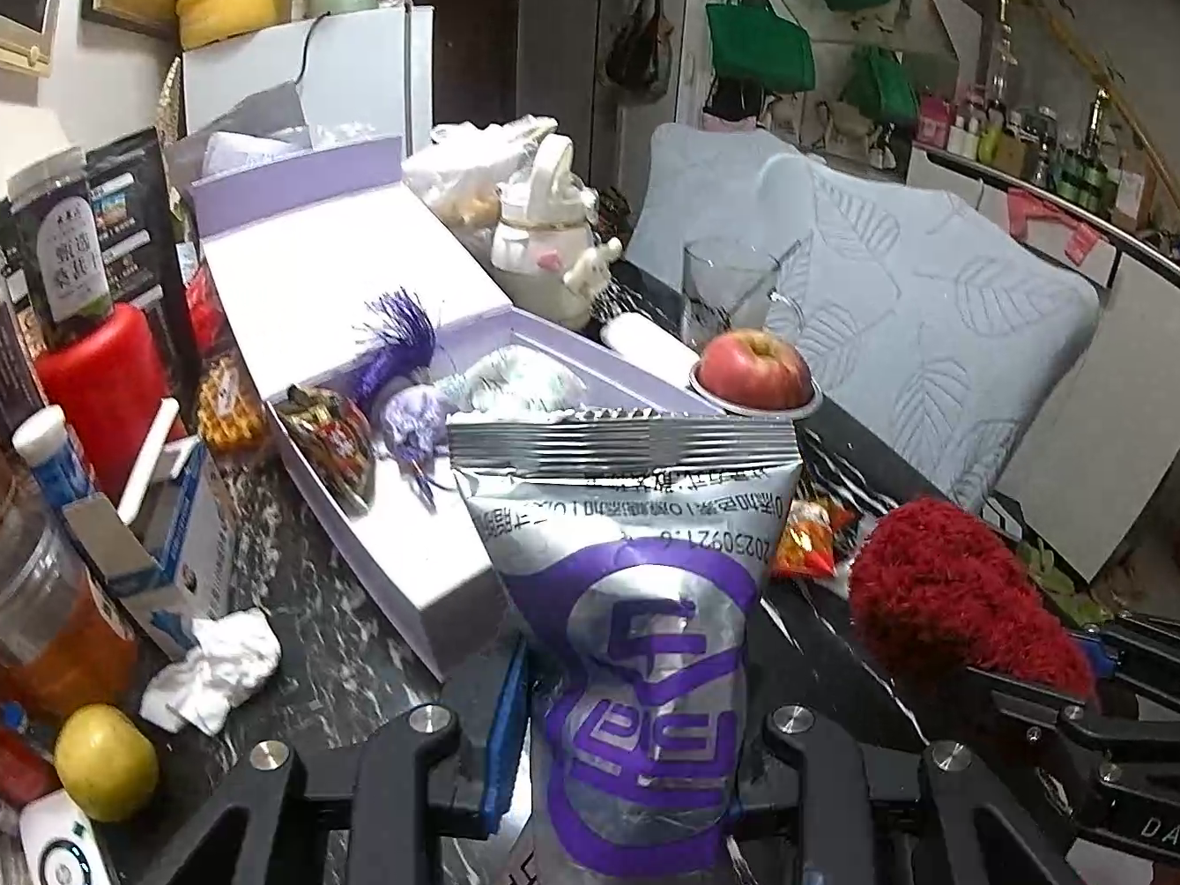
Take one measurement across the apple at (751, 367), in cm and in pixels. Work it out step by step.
True size: about 7.9 cm
Edge pixels: (701, 354), (813, 384)
Size in pixels = sqrt((813 - 701)^2 + (384 - 354)^2) = 116 px
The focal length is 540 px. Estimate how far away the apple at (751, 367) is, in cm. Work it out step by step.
Depth = focal length * true size / size in pixels = 540 * 7.9 / 116 = 36.8 cm
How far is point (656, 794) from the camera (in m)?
0.065
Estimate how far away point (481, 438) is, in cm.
9.4
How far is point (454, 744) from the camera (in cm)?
7.4
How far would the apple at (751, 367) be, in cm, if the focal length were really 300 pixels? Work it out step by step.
Depth = focal length * true size / size in pixels = 300 * 7.9 / 116 = 20.4 cm
